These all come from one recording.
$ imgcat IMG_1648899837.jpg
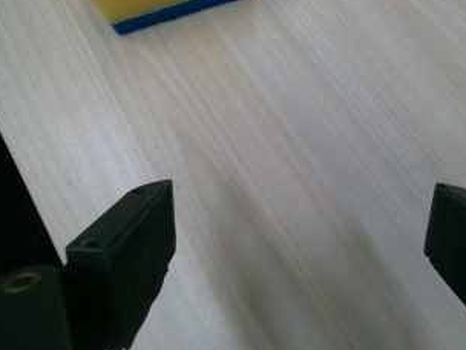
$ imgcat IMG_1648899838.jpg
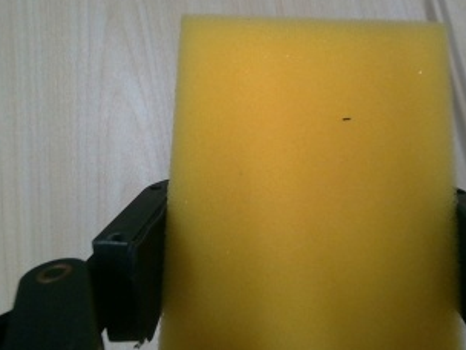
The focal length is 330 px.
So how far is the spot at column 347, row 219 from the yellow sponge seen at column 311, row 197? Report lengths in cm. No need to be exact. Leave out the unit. 1
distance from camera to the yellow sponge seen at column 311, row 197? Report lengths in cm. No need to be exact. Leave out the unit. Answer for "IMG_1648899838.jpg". 7
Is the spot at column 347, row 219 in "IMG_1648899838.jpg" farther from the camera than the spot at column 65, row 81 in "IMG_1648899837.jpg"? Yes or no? No
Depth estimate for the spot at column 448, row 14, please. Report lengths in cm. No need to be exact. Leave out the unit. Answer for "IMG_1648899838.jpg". 15
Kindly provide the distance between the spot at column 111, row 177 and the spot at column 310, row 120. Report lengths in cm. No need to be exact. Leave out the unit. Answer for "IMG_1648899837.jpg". 9
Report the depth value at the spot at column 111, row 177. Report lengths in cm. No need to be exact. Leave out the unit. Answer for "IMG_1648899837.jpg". 15
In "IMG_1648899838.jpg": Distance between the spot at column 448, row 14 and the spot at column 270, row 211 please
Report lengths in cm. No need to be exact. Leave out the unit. 15
